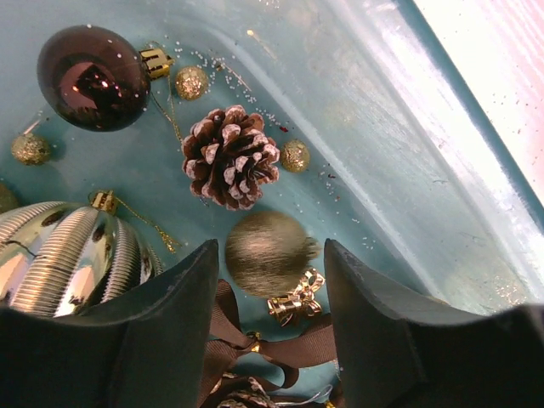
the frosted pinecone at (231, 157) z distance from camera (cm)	12
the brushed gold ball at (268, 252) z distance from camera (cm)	14
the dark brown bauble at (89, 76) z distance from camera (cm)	11
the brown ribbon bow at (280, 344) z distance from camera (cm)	17
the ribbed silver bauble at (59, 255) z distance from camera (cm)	10
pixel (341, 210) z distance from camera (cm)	17
